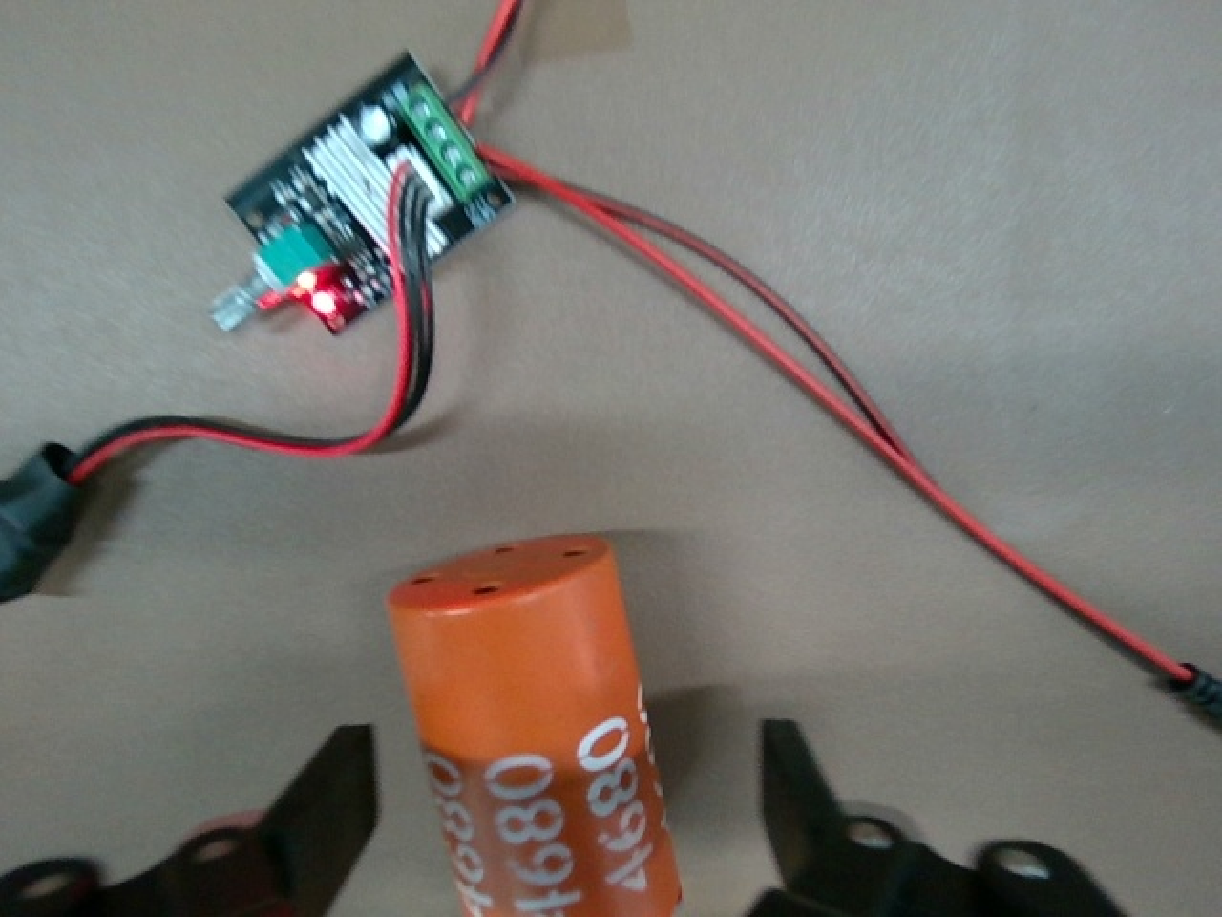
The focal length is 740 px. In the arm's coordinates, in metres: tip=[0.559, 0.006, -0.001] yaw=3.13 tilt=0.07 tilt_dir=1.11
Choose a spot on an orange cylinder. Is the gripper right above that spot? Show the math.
Orange cylinder: pixel (547, 736)
Where the gripper would land: (570, 746)
Error right in the picture ~ -0.001 m
Error up in the picture ~ 0.019 m
Picture right, in the arm's axes = (cos(yaw), sin(yaw)) = (cos(3.13), sin(3.13)) = (-1.000, 0.012)
Picture up, in the arm's axes = (-sin(yaw), cos(yaw)) = (-0.012, -1.000)
Move = error right * picture right + error up * picture up = -0.001 * (-1.000, 0.012) + 0.019 * (-0.012, -1.000) = (0.001, -0.019) m
Goal = tip + move = (0.559, 0.006) + (0.001, -0.019) = (0.560, -0.013) m
Distance to move = sqrt(0.001**2 + (-0.019)**2) = 0.019 m
Lined up (within 0.02 m)? 0.019 < 0.02, so yes
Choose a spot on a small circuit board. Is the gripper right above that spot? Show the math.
Small circuit board: pixel (373, 191)
Where the gripper would land: (570, 746)
Error right in the picture ~ -0.035 m
Error up in the picture ~ 0.120 m
Picture right, in the arm's axes = (cos(yaw), sin(yaw)) = (cos(3.13), sin(3.13)) = (-1.000, 0.012)
Picture up, in the arm's axes = (-sin(yaw), cos(yaw)) = (-0.012, -1.000)
Move = error right * picture right + error up * picture up = -0.035 * (-1.000, 0.012) + 0.120 * (-0.012, -1.000) = (0.034, -0.120) m
Goal = tip + move = (0.559, 0.006) + (0.034, -0.120) = (0.593, -0.114) m
Distance to move = sqrt(0.034**2 + (-0.120)**2) = 0.125 m
Lined up (within 0.02 m)? 0.125 >= 0.02, so no
